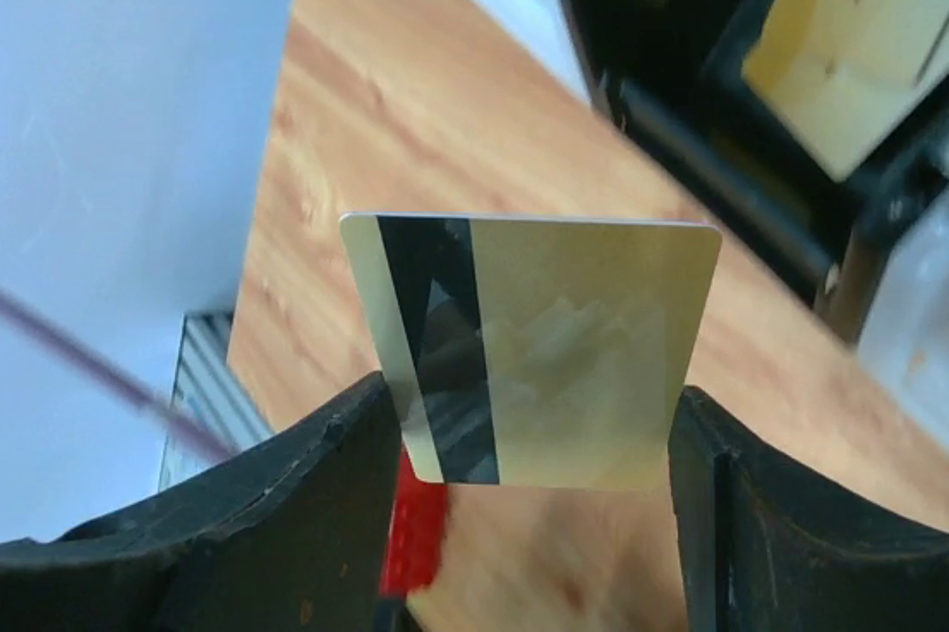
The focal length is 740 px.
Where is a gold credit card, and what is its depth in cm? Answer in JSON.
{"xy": [532, 315], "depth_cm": 11.7}
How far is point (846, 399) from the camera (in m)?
0.239
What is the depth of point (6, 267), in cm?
48.4
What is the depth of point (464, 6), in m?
0.347
